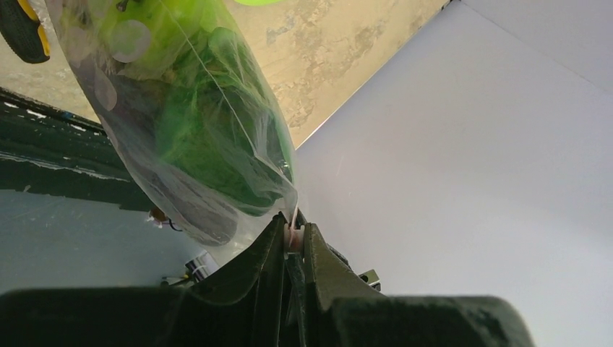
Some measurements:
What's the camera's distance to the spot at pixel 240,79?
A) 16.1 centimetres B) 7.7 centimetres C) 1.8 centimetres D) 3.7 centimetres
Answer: A)
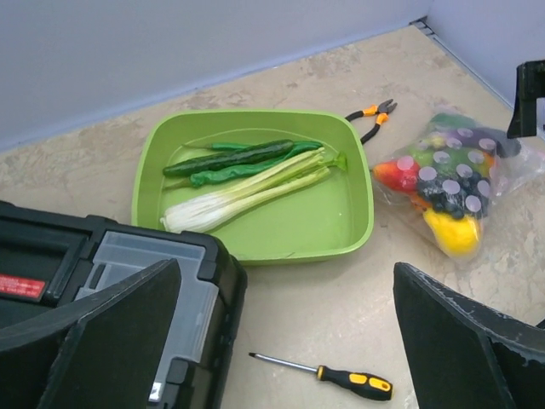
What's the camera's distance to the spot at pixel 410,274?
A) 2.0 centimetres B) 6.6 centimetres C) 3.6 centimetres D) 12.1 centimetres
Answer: D)
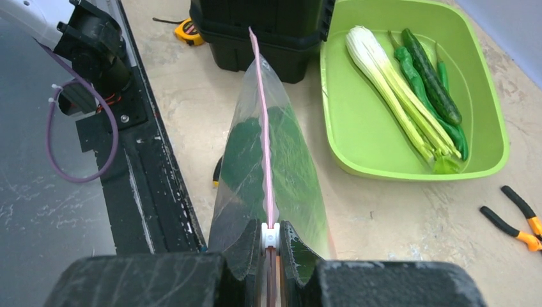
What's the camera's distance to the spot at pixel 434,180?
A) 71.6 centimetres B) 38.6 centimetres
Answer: B)
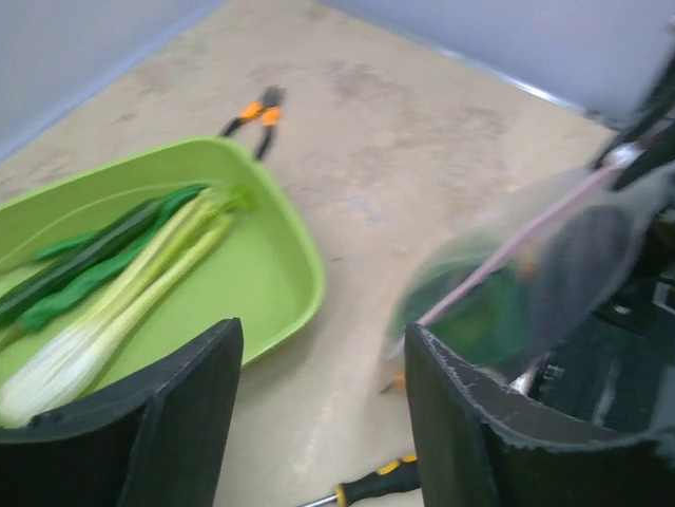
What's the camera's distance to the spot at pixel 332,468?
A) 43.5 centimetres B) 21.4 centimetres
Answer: A)
